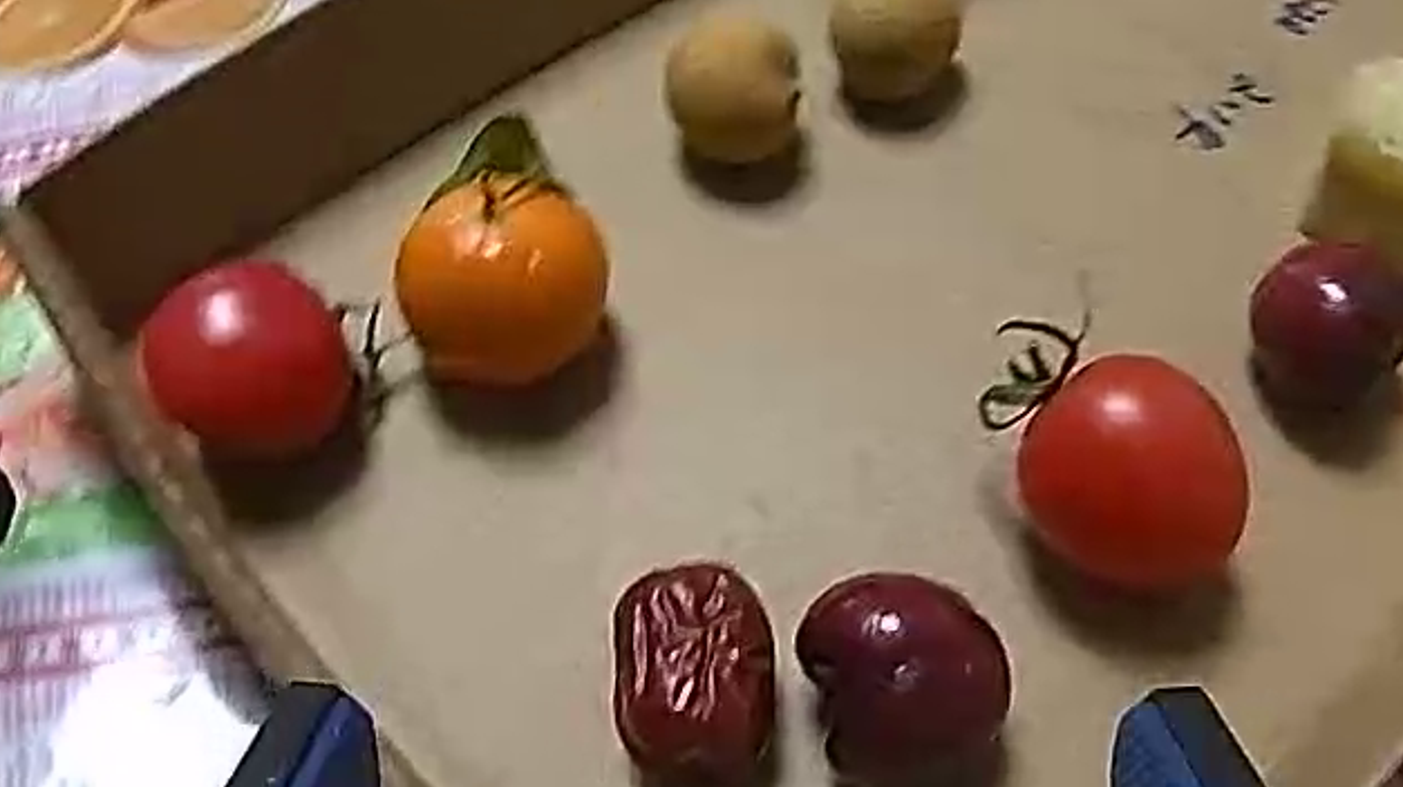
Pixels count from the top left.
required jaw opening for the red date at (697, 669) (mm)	21
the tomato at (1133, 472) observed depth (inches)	7.2
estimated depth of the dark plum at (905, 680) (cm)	17.0
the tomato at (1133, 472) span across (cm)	3.4
